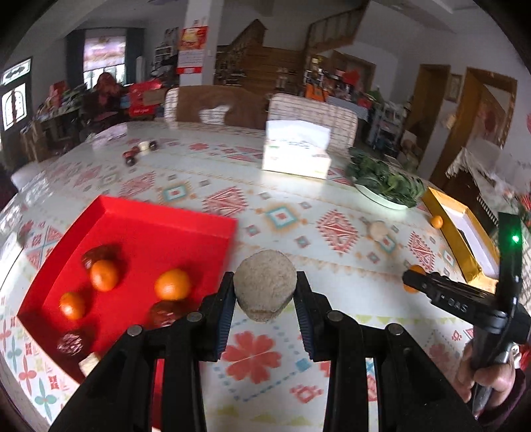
> Edge to edge, how wide is the tan round fruit in meters? Reply in plain English.
Around 0.038 meters, I'd say.
